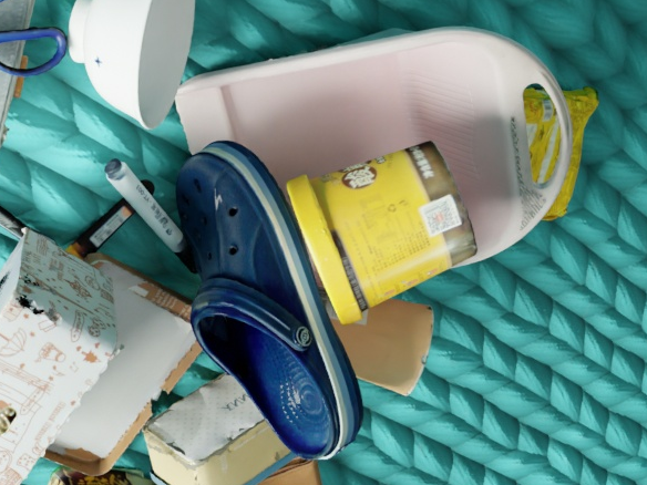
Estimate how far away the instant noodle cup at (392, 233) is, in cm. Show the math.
Opposite edges: (309, 256), (460, 200)
Actual size across the line of sight ≈ 12.1 cm
Size in pixels = √((460 − 309)² + (256 − 200)²) = 161 px
Focal length ≈ 1020 px
Distance from the camera = focal length × actual size ÷ size in pixels = 1020 × 12.1 ÷ 161 = 76.7 cm
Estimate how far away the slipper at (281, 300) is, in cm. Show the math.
Opposite edges: (197, 151), (316, 459)
Actual size across the line of sight ≈ 24.9 cm
Size in pixels = √((316 − 197)² + (459 − 151)²) = 330 px
Distance from the camera = focal length × actual size ÷ size in pixels = 1020 × 24.9 ÷ 330 = 77.0 cm
